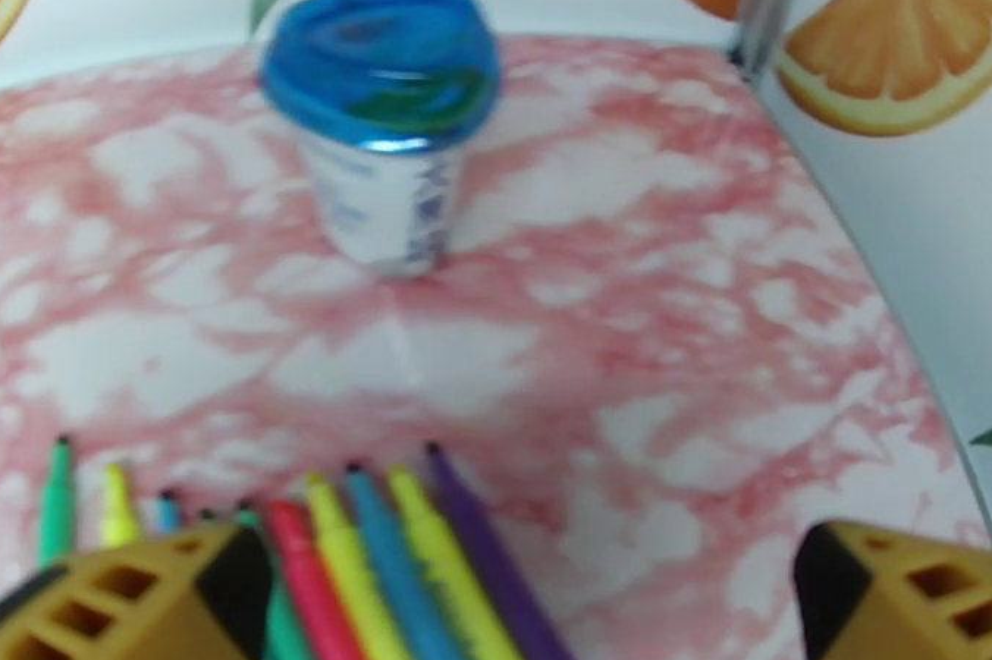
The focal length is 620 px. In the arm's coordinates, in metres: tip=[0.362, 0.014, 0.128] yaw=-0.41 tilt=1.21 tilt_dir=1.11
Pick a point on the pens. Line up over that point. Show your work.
Pens: at (423, 602)
Spot straight below the gripper: (502, 648)
Error right in the image ≈ -0.025 m
Error up in the image ≈ 0.014 m
Image right, in the arm's axes = (cos(yaw), sin(yaw)) = (cos(-0.41), sin(-0.41)) = (0.917, -0.399)
Image up, in the arm's axes = (-sin(yaw), cos(yaw)) = (0.399, 0.917)
Move = error right × image right + error up × image up = -0.025 × (0.917, -0.399) + 0.014 × (0.399, 0.917) = (-0.017, 0.023) m
Target = tip + move = (0.362, 0.014) + (-0.017, 0.023) = (0.345, 0.037) m
Distance to move = √((-0.017)² + 0.023²) = 0.029 m
Lined up before the move (within 0.02 m)? 0.029 ≥ 0.02, so no
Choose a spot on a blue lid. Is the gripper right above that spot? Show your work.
Blue lid: at (377, 134)
Spot straight below the gripper: (502, 648)
Error right in the image ≈ -0.052 m
Error up in the image ≈ 0.139 m
Image right, in the arm's axes = (cos(yaw), sin(yaw)) = (cos(-0.41), sin(-0.41)) = (0.917, -0.399)
Image up, in the arm's axes = (-sin(yaw), cos(yaw)) = (0.399, 0.917)
Move = error right × image right + error up × image up = -0.052 × (0.917, -0.399) + 0.139 × (0.399, 0.917) = (0.008, 0.148) m
Target = tip + move = (0.362, 0.014) + (0.008, 0.148) = (0.370, 0.162) m
Distance to move = √(0.008² + 0.148²) = 0.148 m
Lined up (within 0.02 m)? 0.148 ≥ 0.02, so no
